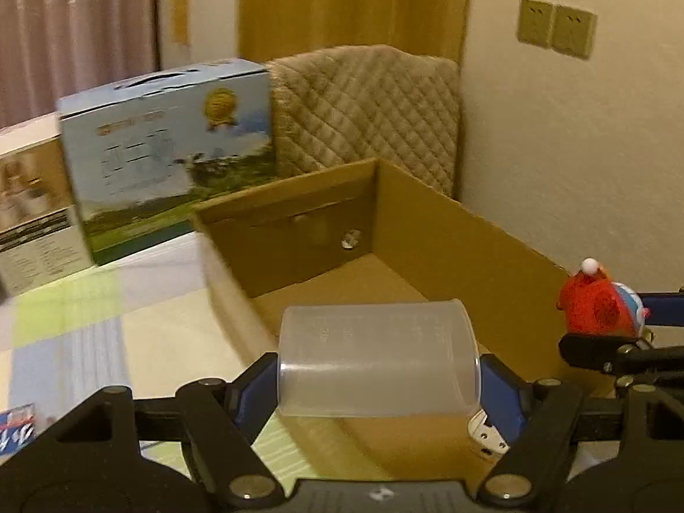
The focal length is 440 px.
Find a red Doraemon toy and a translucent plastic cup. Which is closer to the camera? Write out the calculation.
Red Doraemon toy: at (597, 305), depth ≈ 20.2 cm
Translucent plastic cup: at (350, 361), depth ≈ 13.9 cm
Compare the depths: 13.9 < 20.2
Answer: translucent plastic cup
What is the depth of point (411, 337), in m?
0.146
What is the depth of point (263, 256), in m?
0.433
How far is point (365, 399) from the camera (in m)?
0.136
